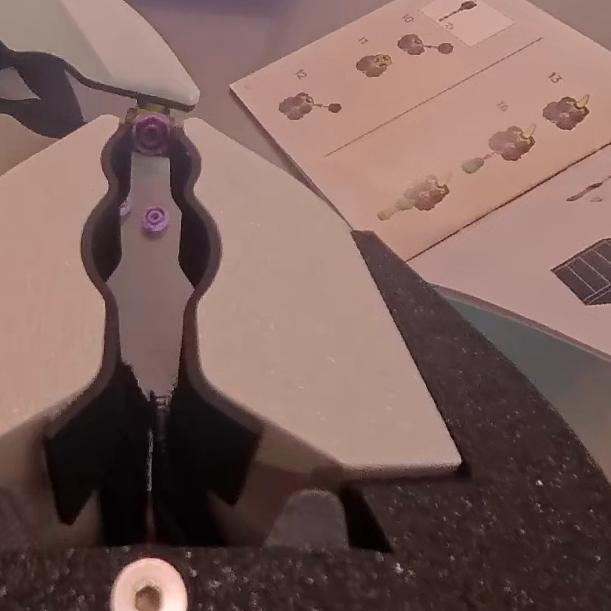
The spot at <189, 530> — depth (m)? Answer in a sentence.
It's about 0.186 m away.
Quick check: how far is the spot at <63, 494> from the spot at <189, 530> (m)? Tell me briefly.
approx 0.117 m
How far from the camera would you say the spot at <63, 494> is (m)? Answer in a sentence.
I'd say 0.075 m.
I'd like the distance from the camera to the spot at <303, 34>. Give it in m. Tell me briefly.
0.259 m, roughly.
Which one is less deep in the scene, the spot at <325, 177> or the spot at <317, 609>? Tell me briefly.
The spot at <317, 609>, by the look of it.
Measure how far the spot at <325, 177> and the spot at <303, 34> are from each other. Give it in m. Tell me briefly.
0.076 m
